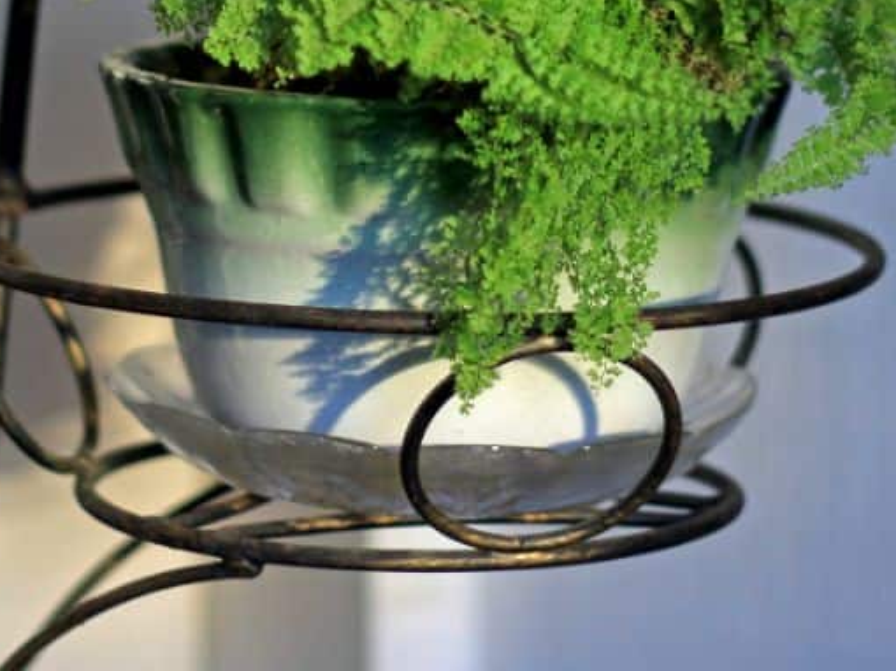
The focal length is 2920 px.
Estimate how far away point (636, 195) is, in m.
0.65
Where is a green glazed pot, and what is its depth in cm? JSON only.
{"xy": [354, 252], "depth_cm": 68.7}
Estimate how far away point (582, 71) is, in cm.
63.5
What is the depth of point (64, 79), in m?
1.01
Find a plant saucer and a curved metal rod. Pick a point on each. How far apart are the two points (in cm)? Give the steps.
Plant saucer: pixel (443, 466), depth ≈ 67.9 cm
Curved metal rod: pixel (408, 324), depth ≈ 66.4 cm
Difference in the image plane ≈ 3.6 cm
Depth difference = 67.9 - 66.4 = 1.5 cm
Distance = √(difference in the image plane² + depth difference²) = √(3.6² + 1.5²) = 3.9 cm
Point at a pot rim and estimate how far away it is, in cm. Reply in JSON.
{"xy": [315, 101], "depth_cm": 67.3}
